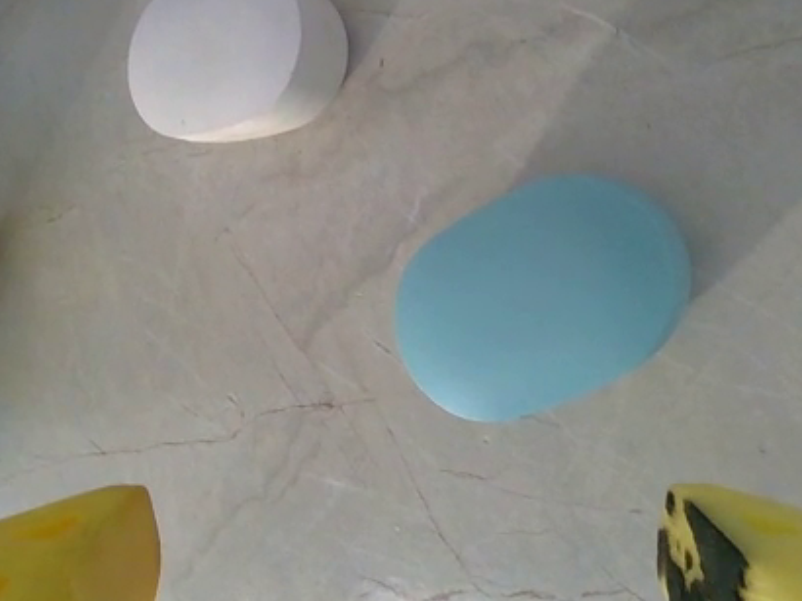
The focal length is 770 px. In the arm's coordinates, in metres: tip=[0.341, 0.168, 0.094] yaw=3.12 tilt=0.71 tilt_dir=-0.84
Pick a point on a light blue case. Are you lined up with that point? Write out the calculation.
Light blue case: pixel (544, 294)
Going straight down, the gripper lands at: (602, 411)
Offset right in the image ≈ -0.003 m
Offset up in the image ≈ 0.026 m
Image right, in the arm's axes = (cos(yaw), sin(yaw)) = (cos(3.12), sin(3.12)) = (-1.000, 0.022)
Image up, in the arm's axes = (-sin(yaw), cos(yaw)) = (-0.022, -1.000)
Move = offset right · image right + offset up · image up = -0.003 · (-1.000, 0.022) + 0.026 · (-0.022, -1.000) = (0.002, -0.026) m
Goal = tip + move = (0.341, 0.168) + (0.002, -0.026) = (0.343, 0.142) m
Length of the move = √(0.002² + (-0.026)²) = 0.026 m
Lined up (within 0.02 m)? 0.026 ≥ 0.02, so no
